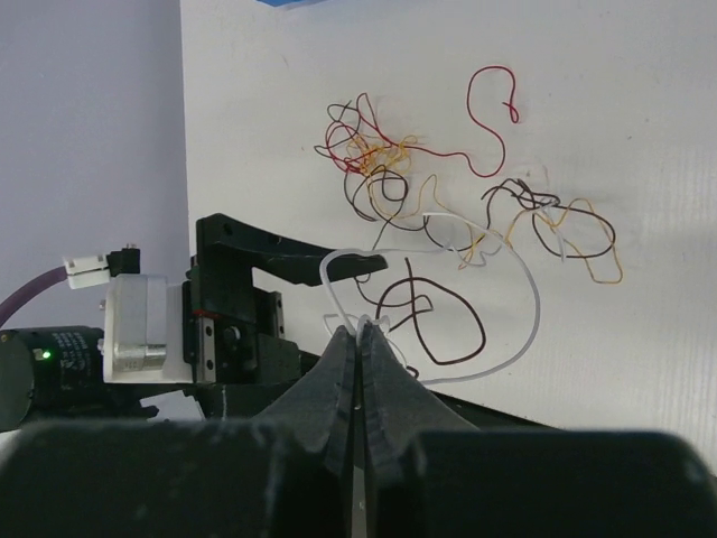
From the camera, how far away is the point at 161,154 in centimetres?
84.3

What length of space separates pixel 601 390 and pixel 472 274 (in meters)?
0.16

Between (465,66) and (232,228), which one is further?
(465,66)

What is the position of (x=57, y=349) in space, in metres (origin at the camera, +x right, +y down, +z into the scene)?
(-0.175, 0.046, 0.278)

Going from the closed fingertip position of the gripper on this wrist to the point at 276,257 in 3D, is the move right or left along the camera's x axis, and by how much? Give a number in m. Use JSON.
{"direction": "left", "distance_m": 0.056}

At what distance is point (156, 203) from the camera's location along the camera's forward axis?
85.0cm

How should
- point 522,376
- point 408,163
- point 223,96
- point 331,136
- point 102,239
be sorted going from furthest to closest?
point 102,239 > point 223,96 > point 331,136 > point 408,163 > point 522,376

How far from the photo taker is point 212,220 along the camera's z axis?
303mm

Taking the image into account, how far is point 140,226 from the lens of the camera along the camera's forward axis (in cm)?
83.6

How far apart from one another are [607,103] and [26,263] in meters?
0.79

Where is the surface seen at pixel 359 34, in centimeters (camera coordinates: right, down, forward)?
(0.0, -26.7, 54.4)

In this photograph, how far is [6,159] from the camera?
26.95 inches

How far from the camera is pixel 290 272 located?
0.34 m

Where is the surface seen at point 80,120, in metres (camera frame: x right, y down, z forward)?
(-0.432, -0.230, 0.744)

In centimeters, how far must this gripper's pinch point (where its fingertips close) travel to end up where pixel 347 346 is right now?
3.2

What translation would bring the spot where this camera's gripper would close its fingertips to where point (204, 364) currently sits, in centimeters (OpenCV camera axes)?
(-8.9, 3.7, 12.7)

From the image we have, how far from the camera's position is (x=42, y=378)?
26.6 centimetres

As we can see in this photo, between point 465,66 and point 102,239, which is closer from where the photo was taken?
point 465,66

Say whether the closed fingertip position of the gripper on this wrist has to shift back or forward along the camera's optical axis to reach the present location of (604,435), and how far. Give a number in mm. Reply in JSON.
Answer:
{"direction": "back", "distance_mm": 118}

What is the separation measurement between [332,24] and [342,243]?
0.26 m

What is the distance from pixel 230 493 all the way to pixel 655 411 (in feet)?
1.49

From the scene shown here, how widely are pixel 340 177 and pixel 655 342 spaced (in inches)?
14.72

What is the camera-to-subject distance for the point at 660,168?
37.0cm

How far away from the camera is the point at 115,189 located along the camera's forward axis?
799 millimetres

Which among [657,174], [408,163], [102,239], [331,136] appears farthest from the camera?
[102,239]
